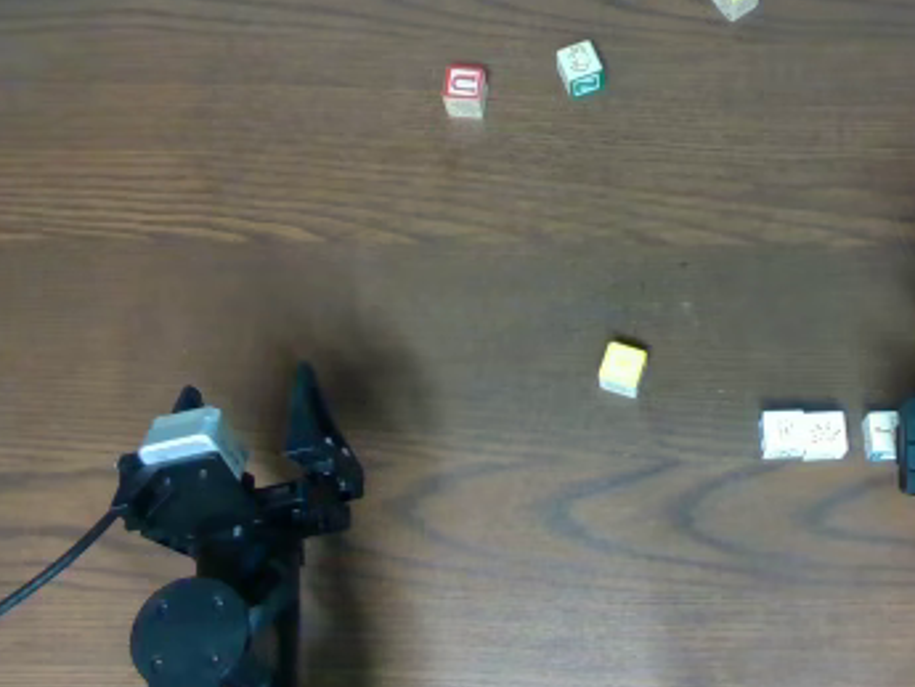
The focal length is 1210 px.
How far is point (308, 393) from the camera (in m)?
0.725
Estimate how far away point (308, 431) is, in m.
0.697
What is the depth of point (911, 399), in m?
0.801
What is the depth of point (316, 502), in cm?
69.0
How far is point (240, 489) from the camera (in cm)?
68.8
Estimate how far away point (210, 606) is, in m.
0.594
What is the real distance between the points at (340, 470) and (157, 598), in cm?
13.9
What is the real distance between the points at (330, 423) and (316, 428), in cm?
4.4
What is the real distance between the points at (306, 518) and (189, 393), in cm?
11.5
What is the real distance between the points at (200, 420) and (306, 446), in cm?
10.9
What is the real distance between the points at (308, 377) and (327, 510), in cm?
8.4
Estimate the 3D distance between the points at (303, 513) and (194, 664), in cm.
13.2
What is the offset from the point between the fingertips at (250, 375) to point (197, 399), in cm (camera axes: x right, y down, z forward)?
-3.4, 1.5, 0.3
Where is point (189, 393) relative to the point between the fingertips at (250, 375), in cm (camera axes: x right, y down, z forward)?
-3.6, 1.1, -0.6
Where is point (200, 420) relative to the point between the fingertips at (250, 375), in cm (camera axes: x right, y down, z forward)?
-3.2, 2.8, 0.2
